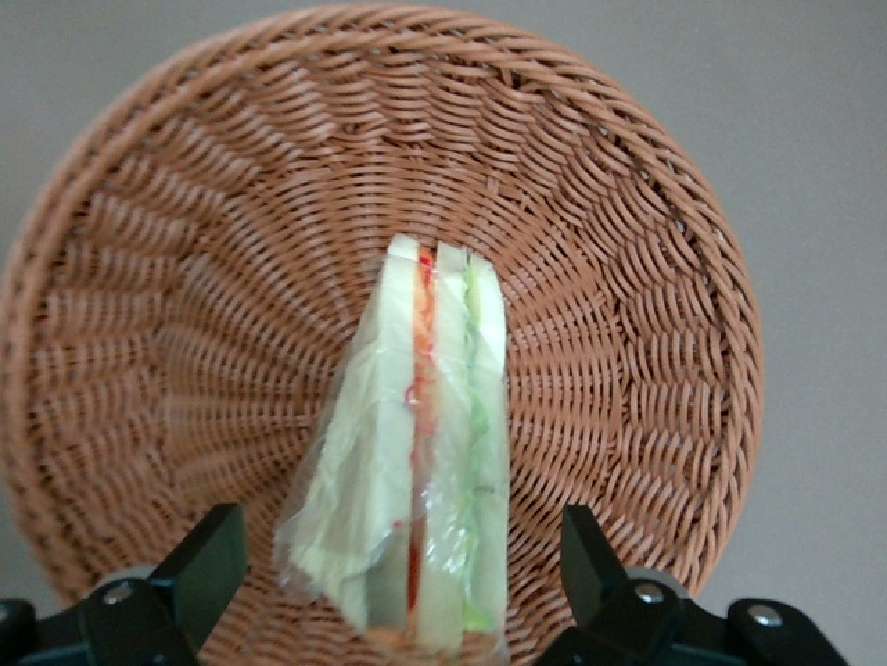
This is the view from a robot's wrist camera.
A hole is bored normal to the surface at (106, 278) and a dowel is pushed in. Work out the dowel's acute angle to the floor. About 26°.
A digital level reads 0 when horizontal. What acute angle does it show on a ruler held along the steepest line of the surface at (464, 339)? About 49°.
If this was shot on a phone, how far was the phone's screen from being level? About 4°.
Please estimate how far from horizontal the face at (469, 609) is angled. About 22°.
